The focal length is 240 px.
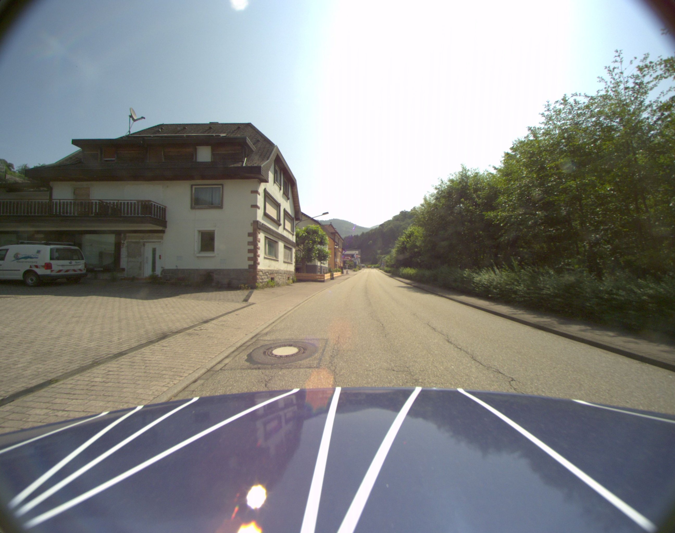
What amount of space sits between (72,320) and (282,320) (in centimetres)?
531

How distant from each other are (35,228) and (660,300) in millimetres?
25563

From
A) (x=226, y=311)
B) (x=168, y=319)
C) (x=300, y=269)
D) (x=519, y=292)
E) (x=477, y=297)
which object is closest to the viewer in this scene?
(x=168, y=319)

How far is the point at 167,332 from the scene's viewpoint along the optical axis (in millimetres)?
5741

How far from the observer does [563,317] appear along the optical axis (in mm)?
7105

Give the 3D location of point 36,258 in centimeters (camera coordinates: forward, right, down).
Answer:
(1028, -1310, -44)

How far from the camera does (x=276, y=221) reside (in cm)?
1666

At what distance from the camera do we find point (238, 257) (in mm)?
13705

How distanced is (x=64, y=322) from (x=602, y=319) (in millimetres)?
13444

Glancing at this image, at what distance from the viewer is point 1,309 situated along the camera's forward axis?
21.3ft

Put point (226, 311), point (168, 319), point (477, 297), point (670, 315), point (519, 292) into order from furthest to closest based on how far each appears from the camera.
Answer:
point (477, 297) > point (519, 292) > point (226, 311) > point (168, 319) > point (670, 315)

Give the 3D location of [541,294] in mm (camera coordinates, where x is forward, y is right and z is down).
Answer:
(7897, 6762, 858)

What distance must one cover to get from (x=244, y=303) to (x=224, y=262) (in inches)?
194

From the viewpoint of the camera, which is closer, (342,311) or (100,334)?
(100,334)

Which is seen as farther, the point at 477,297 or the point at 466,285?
the point at 466,285

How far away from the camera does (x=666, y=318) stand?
189 inches

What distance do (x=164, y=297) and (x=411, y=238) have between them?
3522 centimetres

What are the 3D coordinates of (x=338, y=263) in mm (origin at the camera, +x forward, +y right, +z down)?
(52545, -177, -1305)

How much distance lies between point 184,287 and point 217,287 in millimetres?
1585

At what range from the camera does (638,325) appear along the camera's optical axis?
5.20 meters

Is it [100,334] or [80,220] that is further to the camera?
[80,220]

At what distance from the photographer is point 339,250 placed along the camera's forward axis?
181ft

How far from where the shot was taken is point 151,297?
9.97 metres
